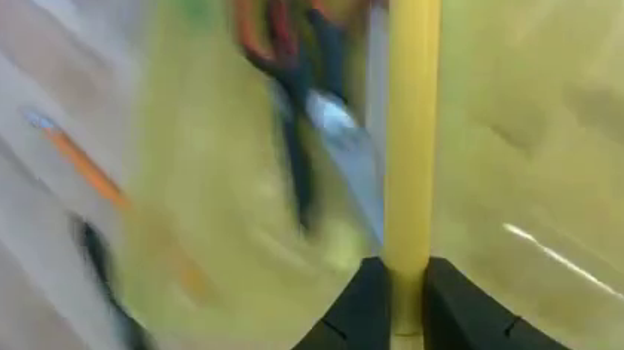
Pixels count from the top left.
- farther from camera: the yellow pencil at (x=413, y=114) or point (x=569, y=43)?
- Point (x=569, y=43) sits farther back.
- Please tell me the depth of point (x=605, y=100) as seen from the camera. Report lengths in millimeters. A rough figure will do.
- 204mm, roughly.
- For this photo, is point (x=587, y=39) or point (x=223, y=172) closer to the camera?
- It's point (x=587, y=39).
